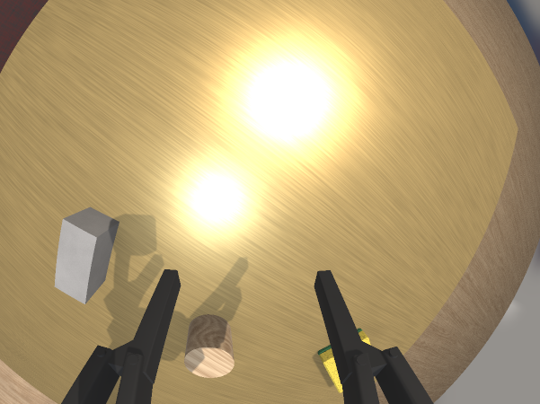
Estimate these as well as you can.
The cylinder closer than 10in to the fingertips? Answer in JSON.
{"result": true}
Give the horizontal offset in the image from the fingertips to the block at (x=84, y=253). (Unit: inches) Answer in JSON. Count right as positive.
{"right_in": -5.3}
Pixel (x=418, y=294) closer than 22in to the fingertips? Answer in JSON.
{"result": true}
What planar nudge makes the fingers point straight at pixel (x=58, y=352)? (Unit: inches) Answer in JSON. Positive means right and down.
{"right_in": -11.2, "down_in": 8.4}
